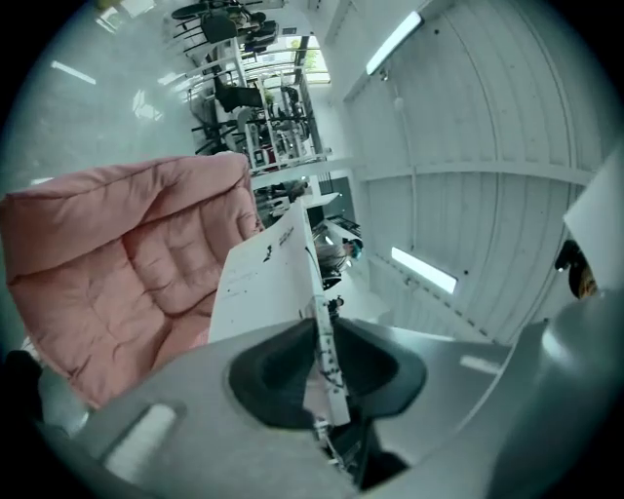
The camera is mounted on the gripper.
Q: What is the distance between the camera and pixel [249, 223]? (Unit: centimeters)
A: It's 55.4 cm away.
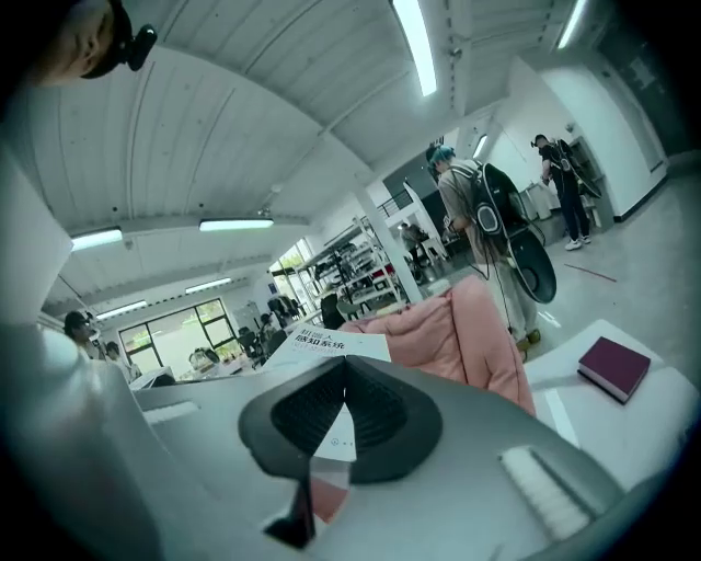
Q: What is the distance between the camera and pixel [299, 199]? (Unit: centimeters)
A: It's 295.2 cm away.
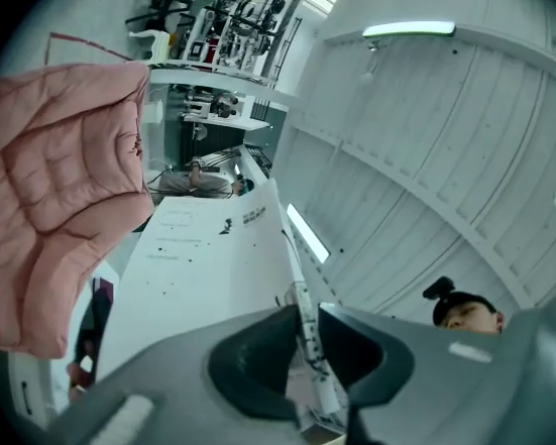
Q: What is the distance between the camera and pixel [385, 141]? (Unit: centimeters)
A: It's 138.4 cm away.
